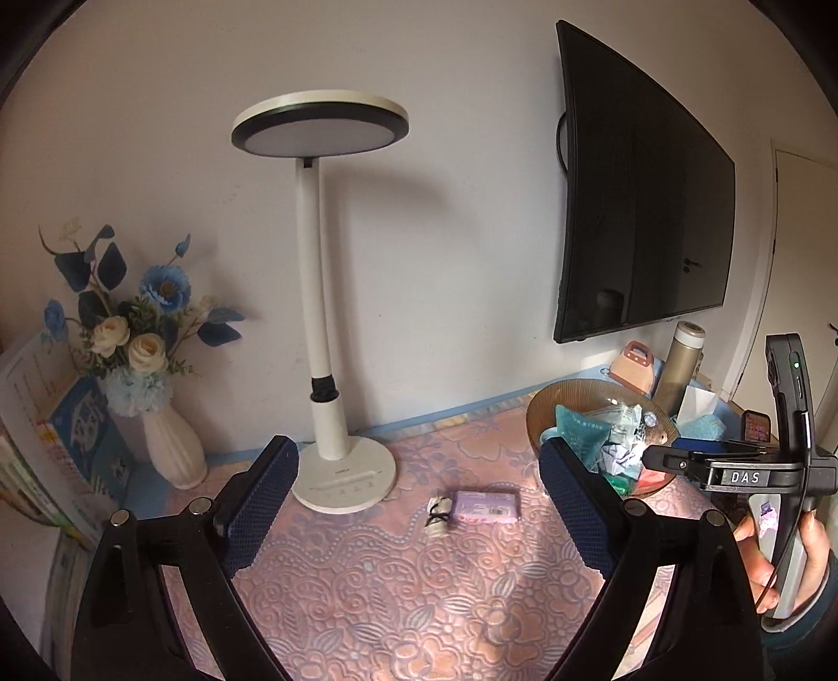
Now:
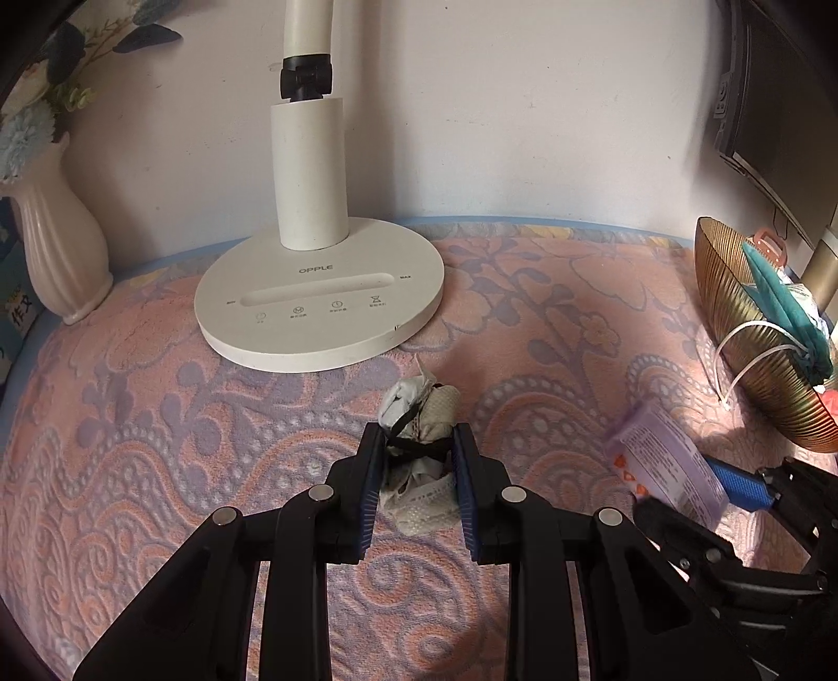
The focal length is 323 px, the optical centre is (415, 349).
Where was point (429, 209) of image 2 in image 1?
[386, 418]
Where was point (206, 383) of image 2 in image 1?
[309, 520]
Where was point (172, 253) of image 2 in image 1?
[242, 450]
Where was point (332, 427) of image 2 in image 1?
[363, 529]
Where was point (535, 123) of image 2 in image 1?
[436, 364]
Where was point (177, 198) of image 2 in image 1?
[249, 423]
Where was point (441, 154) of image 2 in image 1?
[388, 394]
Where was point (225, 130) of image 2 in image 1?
[276, 392]
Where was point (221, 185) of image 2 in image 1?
[275, 418]
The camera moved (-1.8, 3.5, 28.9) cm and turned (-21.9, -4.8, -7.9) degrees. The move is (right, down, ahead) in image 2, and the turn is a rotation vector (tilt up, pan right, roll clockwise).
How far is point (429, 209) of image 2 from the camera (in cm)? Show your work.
In image 1: (386, 418)
Lens distortion: too large to triangulate
Depth by eye ≈ 28.5 cm
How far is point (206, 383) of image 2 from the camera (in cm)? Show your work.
In image 1: (309, 520)
Lens distortion: too large to triangulate
Depth by eye ≈ 13.9 cm
